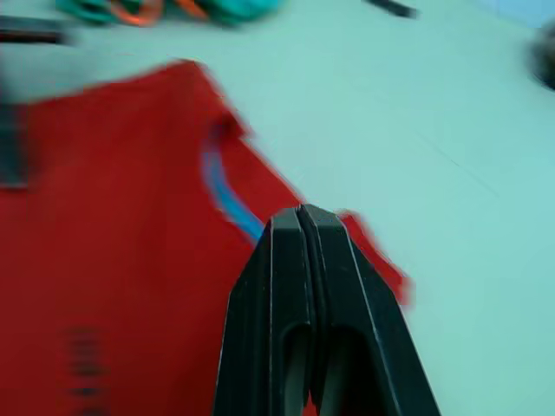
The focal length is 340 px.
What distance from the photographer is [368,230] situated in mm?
187

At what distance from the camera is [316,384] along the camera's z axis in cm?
6.2

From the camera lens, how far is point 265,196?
0.611 feet

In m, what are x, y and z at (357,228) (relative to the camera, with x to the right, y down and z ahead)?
(0.045, 0.012, 0.184)

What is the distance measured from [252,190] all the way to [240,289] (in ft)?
0.409

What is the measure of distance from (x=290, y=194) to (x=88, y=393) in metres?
0.128

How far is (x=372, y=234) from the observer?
18.5 centimetres

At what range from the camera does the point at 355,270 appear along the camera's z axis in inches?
2.57

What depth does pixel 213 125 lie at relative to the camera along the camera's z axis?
20.9 centimetres

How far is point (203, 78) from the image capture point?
0.750ft

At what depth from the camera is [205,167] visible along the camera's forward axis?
0.628 feet

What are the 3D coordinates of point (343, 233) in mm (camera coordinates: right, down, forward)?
(15, 6, 72)

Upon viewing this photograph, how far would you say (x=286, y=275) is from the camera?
63 mm

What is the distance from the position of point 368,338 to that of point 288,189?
14.4 cm

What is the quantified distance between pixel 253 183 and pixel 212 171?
0.94 inches

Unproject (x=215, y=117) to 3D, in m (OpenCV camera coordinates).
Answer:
(-0.037, -0.055, 0.211)
